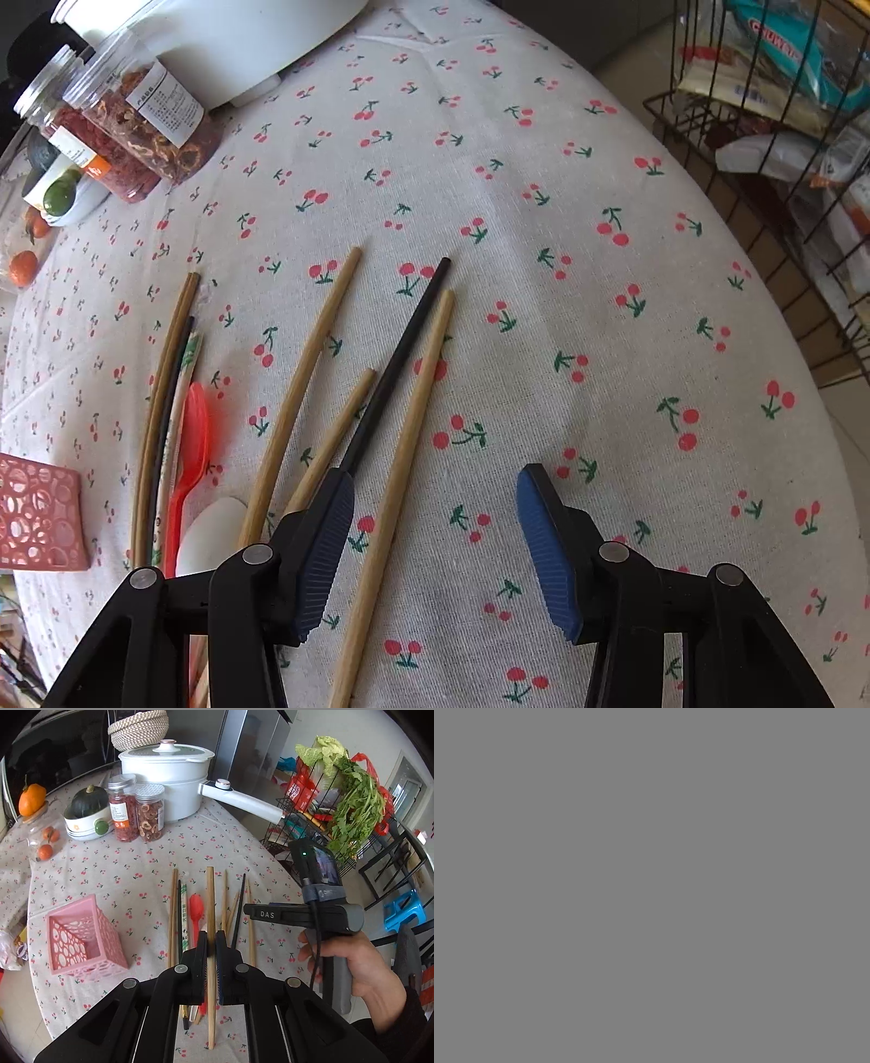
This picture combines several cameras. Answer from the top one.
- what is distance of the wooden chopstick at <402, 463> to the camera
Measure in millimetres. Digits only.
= 133
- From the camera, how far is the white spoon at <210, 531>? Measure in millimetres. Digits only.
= 138
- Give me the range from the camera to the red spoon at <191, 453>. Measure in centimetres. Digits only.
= 15.5
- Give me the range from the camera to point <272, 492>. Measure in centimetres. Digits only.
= 14.1
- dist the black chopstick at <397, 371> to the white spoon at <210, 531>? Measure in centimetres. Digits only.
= 10.4
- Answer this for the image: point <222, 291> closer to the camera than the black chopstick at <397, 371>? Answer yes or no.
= No.
